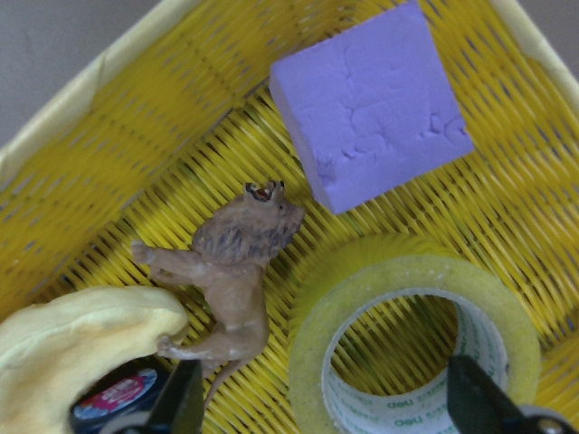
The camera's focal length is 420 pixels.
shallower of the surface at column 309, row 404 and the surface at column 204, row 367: the surface at column 309, row 404
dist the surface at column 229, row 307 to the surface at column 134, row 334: 0.045 metres
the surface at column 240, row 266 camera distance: 0.195 metres
